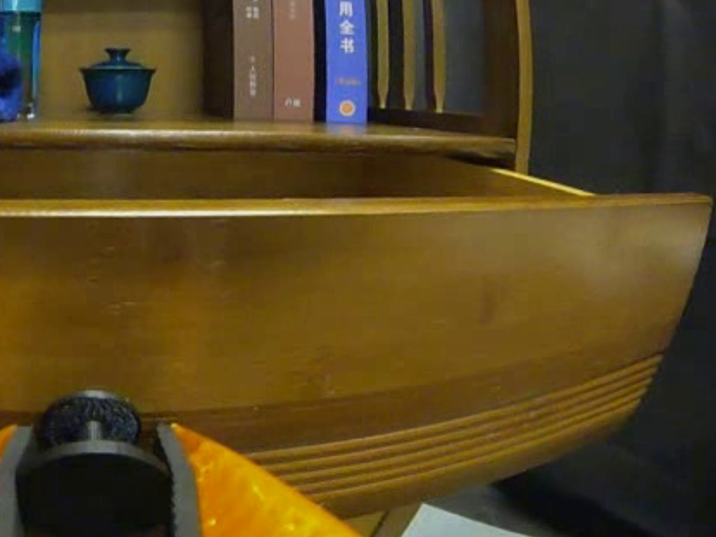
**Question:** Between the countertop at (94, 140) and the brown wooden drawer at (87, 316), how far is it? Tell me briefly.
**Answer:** 15.3 centimetres

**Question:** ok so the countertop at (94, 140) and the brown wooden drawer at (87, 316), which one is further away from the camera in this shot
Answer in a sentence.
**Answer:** The countertop is the more distant one.

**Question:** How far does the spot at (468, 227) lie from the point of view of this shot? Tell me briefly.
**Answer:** Approximately 18.1 centimetres.

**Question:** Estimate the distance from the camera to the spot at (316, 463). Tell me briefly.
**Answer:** Approximately 19.0 centimetres.

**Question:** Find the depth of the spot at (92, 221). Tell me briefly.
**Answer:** Looks like 12.8 centimetres.

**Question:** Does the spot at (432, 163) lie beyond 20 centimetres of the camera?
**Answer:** Yes.

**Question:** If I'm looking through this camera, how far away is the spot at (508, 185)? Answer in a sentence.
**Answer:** I'd estimate 33.4 centimetres.

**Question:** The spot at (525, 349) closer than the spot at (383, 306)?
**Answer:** No.

